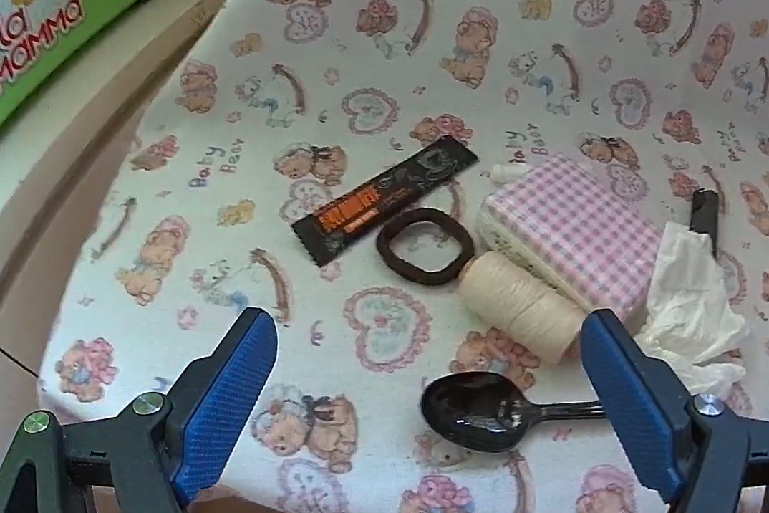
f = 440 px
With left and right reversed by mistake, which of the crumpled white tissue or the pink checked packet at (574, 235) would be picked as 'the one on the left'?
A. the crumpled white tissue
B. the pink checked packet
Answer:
A
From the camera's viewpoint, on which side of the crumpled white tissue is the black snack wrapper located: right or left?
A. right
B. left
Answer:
B
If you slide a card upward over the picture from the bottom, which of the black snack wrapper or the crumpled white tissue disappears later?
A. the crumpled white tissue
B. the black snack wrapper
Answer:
B
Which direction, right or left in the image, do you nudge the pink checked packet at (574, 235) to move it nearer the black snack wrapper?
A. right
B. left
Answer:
B
